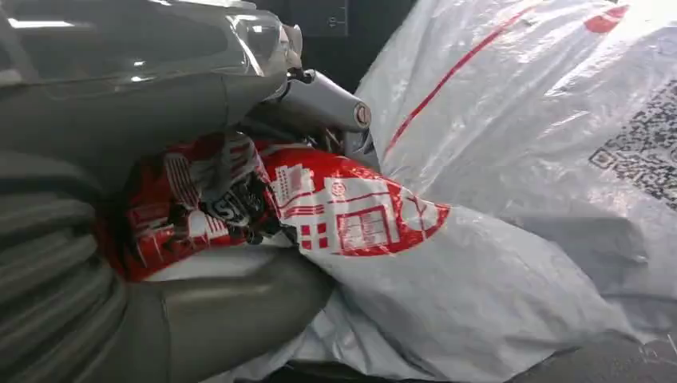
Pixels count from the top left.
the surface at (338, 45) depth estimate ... 24 cm
